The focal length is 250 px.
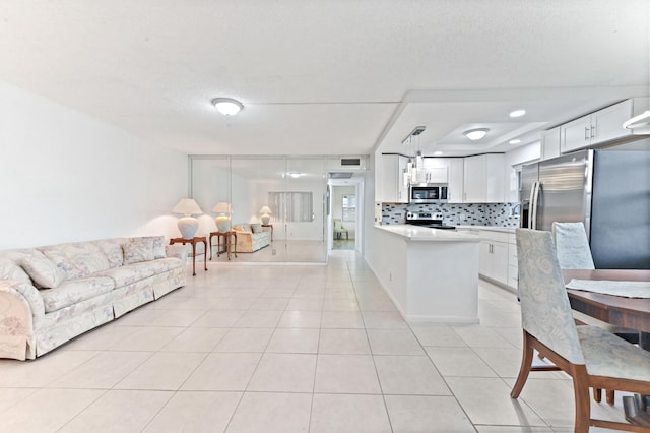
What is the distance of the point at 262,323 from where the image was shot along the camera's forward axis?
2.71 m

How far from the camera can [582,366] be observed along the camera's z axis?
120 centimetres

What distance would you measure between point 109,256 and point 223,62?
292 cm

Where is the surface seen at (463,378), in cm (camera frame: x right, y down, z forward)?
(100, 117, 183)

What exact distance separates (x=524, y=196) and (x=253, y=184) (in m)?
5.26

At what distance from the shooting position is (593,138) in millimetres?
2818

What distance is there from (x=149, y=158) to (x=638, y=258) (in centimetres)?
691

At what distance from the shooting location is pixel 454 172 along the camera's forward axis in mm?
5203

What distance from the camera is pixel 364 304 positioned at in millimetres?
3289

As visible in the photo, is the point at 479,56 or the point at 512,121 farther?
the point at 512,121

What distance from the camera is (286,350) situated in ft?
7.20

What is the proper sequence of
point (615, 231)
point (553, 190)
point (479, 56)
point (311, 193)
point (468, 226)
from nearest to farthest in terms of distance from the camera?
point (479, 56)
point (615, 231)
point (553, 190)
point (468, 226)
point (311, 193)

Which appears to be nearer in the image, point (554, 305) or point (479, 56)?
point (554, 305)

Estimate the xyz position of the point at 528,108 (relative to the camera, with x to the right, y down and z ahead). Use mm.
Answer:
(2230, -1185, 2773)

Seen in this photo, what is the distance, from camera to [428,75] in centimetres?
236

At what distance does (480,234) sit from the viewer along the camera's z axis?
445 cm

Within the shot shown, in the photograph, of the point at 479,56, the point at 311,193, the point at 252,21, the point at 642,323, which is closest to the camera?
the point at 642,323

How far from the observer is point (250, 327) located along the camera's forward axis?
2617 millimetres

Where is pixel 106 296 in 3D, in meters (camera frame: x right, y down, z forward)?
(-2.30, 0.84, 2.66)

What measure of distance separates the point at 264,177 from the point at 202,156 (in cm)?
149

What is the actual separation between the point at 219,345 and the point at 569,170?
4159 millimetres

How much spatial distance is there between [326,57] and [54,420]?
3006mm

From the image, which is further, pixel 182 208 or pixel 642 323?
pixel 182 208
